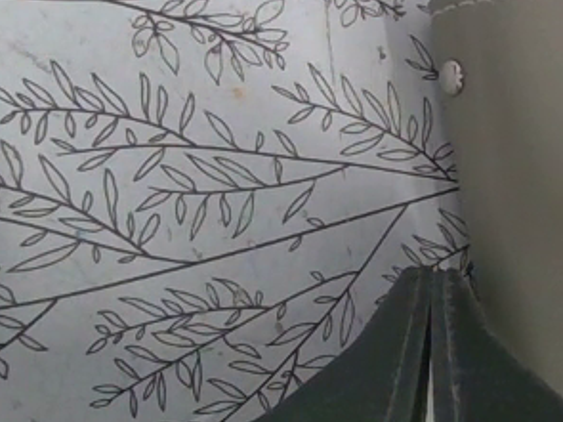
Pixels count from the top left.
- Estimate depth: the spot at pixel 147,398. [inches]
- 5.2 in
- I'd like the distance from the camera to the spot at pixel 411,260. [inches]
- 6.0 in
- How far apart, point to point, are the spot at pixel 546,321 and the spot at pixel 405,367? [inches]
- 2.5 in
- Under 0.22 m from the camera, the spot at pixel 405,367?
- Yes
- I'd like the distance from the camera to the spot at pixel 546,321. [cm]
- 14.9 cm
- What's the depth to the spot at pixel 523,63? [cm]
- 14.9 cm
